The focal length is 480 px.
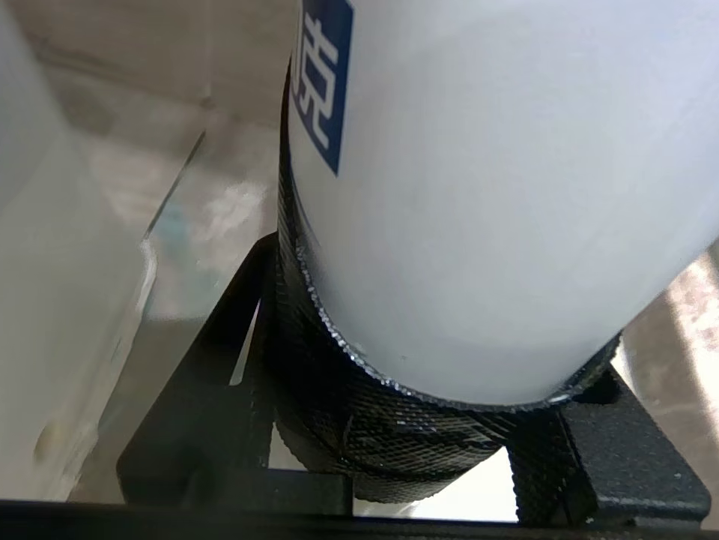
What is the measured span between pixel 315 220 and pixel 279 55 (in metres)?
0.306

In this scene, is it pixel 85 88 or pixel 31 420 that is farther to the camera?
pixel 85 88

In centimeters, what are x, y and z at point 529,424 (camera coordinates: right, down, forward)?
(3.0, 2.8, 8.7)

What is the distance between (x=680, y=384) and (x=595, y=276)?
0.271 metres

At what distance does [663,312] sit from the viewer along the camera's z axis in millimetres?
299

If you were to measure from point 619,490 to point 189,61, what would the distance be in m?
0.360

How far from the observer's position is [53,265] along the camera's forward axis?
18.4 cm

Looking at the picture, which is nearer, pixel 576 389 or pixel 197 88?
pixel 576 389

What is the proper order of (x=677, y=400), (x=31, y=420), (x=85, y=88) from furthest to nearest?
(x=85, y=88), (x=677, y=400), (x=31, y=420)

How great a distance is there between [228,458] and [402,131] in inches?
2.05

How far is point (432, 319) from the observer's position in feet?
0.210

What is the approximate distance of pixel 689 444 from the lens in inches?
10.00

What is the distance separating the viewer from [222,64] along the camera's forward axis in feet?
1.110

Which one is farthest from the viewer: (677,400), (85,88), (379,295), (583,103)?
(85,88)

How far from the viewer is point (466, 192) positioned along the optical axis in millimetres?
51

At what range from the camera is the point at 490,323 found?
0.206ft

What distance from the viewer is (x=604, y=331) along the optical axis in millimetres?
69

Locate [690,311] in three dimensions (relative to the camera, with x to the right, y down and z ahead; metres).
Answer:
(0.196, 0.025, 0.293)

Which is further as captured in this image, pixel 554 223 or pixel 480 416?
pixel 480 416

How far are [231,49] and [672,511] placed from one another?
34.7cm

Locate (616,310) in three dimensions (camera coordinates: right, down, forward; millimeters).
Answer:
(34, 5, 65)

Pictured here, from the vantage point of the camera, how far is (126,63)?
34.6 cm

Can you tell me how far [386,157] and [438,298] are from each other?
0.019 metres
